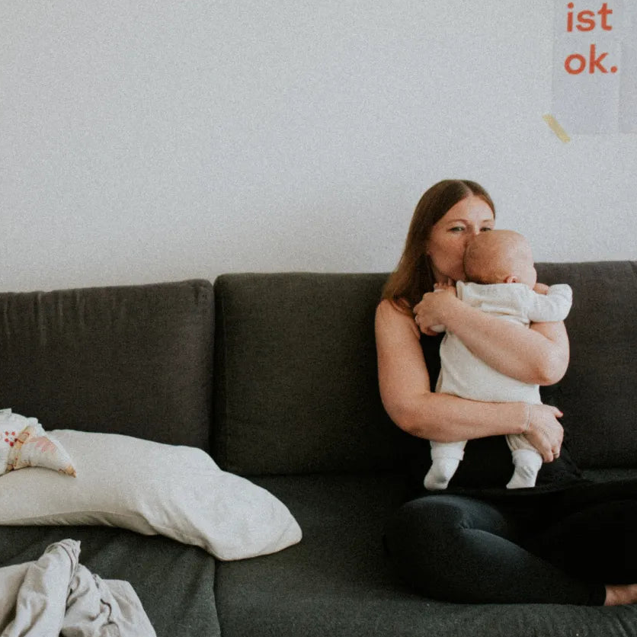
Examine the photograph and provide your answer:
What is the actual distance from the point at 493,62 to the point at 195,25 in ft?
2.68

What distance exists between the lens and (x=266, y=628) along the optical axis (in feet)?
4.04

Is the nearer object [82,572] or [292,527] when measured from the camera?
[82,572]

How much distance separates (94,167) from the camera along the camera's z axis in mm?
2006

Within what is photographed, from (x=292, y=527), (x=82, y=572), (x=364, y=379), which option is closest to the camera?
(x=82, y=572)

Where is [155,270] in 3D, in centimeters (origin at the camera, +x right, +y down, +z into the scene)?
(-46, -14, 207)

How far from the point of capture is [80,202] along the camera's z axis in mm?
2022

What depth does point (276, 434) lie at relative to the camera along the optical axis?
1769 mm

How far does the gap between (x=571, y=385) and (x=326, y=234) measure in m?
0.77

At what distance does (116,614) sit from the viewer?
3.71 feet

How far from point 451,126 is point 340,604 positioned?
1320 millimetres

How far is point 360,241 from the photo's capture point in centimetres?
209

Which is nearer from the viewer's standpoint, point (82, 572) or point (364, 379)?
point (82, 572)

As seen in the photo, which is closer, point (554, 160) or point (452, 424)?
point (452, 424)

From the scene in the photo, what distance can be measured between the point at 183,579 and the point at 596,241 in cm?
147

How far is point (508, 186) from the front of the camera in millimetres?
2071

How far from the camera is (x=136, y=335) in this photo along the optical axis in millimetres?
1730

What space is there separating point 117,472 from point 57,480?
13cm

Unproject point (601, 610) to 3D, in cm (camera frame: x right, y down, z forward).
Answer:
(48, 49, 126)

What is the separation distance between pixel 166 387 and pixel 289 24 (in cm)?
102

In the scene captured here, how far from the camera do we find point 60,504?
1.48m

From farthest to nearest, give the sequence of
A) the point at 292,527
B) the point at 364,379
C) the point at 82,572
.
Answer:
the point at 364,379
the point at 292,527
the point at 82,572

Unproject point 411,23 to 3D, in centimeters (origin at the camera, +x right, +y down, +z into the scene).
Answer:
(25, -80, 198)
